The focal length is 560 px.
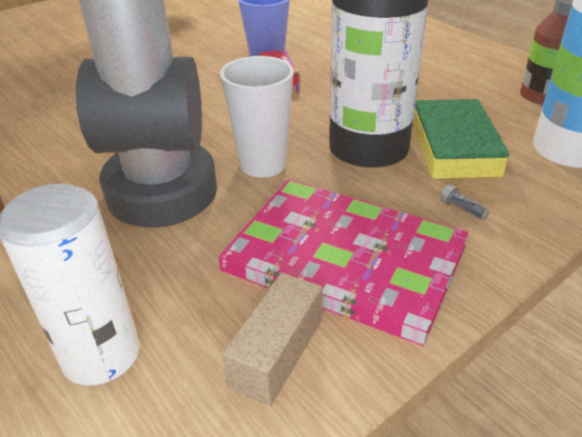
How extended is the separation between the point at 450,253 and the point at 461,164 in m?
0.130

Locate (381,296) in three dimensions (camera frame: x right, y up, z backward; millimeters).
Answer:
(68, -58, -418)

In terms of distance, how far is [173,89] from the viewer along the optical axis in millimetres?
448

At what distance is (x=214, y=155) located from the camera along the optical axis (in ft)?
1.970

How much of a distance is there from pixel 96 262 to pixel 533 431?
3.479 ft

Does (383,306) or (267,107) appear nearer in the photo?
(383,306)

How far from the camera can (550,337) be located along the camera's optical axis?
1.285m

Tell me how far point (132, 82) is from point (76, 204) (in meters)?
0.155

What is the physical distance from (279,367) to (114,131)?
0.765 feet

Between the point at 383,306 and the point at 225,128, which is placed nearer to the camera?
the point at 383,306

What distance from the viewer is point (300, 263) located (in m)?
0.448

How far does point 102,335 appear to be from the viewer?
0.357 m

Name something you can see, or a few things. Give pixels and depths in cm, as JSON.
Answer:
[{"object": "sponge", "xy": [458, 139], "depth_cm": 56.0}, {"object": "book", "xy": [351, 257], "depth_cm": 45.2}, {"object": "cup", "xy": [264, 19], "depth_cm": 72.9}]

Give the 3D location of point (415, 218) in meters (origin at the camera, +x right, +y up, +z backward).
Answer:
(0.108, 0.000, -0.487)

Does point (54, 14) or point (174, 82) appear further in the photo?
point (54, 14)

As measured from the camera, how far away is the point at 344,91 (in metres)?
0.537

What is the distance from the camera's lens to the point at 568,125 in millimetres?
548

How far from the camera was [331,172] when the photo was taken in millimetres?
571
